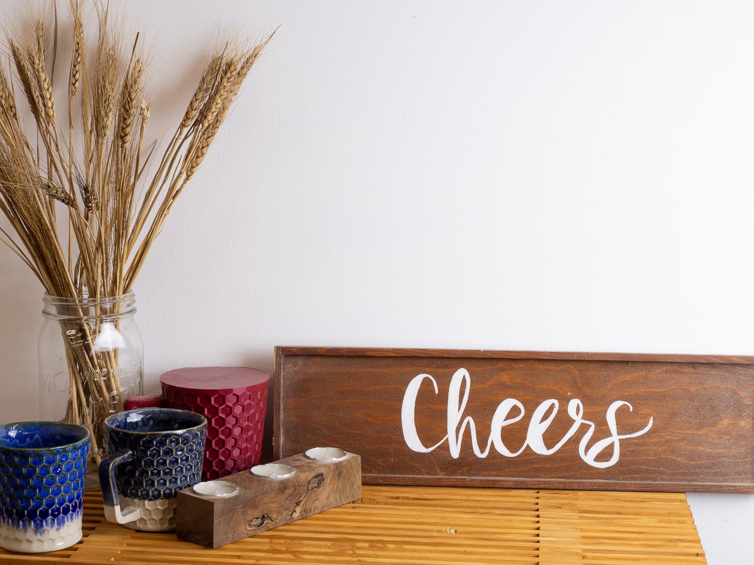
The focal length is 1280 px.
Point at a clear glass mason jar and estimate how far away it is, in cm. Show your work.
Position in the image: (89, 361)
Endpoints: (94, 296), (94, 460)
Span in pixels = 460 - 296 = 164 px
True span ~ 14.5 cm
Depth = focal length * true span / span in pixels = 1280 * 14.5 / 164 = 113.2 cm
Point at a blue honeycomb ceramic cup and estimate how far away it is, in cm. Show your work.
Position in the image: (35, 484)
Endpoints: (35, 421), (37, 552)
Span in pixels = sqrt((37 - 35)**2 + (552 - 421)**2) = 131 px
True span ~ 10.6 cm
Depth = focal length * true span / span in pixels = 1280 * 10.6 / 131 = 103.6 cm
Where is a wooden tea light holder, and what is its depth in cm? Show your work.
Position in the image: (266, 497)
Endpoints: (175, 527), (359, 467)
Span in pixels = sqrt((359 - 175)**2 + (527 - 467)**2) = 194 px
True span ~ 16.3 cm
Depth = focal length * true span / span in pixels = 1280 * 16.3 / 194 = 107.5 cm
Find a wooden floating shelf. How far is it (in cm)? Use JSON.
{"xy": [393, 564], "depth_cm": 103.5}
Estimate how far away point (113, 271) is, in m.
1.134
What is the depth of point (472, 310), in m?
1.199
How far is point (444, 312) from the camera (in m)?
1.202
